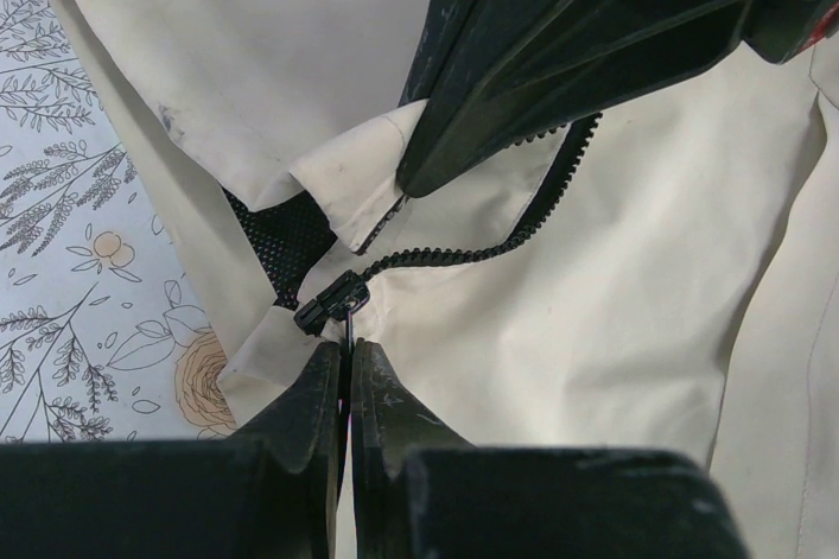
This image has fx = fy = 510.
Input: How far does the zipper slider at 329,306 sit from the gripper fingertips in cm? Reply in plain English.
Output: Estimated at 2.1 centimeters.
